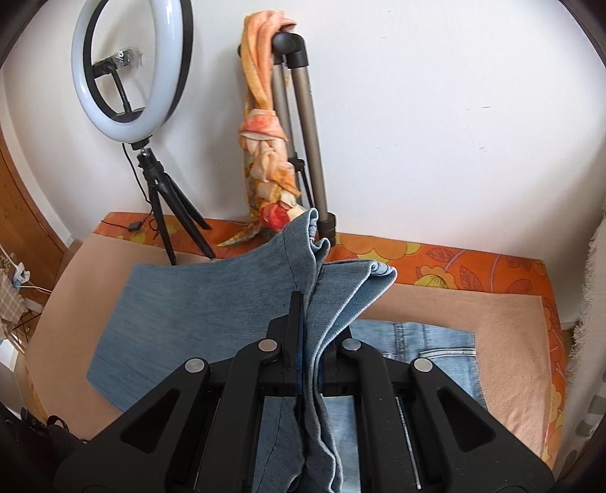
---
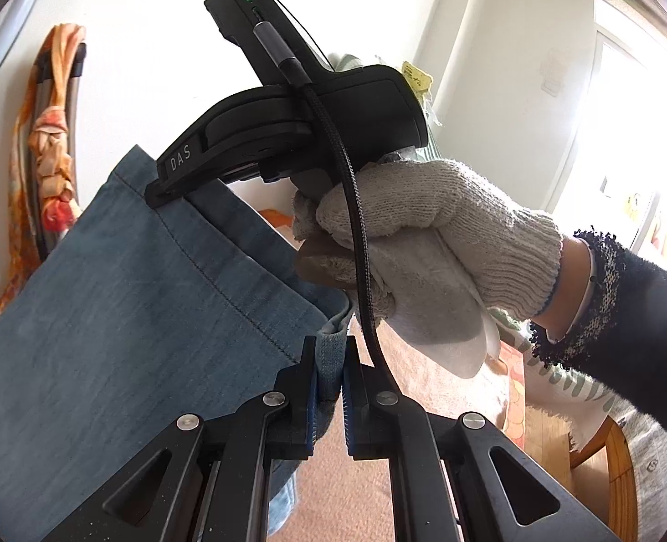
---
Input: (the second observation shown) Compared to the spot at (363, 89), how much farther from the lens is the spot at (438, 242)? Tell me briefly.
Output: Just about 0.030m.
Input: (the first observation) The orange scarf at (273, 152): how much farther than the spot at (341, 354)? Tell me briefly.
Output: by 0.121m
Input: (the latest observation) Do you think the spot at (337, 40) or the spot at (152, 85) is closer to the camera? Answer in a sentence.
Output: It looks like the spot at (152, 85) is nearer.
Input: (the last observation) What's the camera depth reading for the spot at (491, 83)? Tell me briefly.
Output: Close to 0.957m.
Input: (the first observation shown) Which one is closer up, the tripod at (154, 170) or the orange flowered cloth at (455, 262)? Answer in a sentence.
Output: It's the tripod.
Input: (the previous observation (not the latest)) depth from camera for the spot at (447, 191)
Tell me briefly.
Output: Estimated at 0.281m.
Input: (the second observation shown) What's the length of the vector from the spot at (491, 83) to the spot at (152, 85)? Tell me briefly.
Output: approx 1.371m
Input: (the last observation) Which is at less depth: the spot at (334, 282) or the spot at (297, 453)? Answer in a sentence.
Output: It looks like the spot at (297, 453) is nearer.
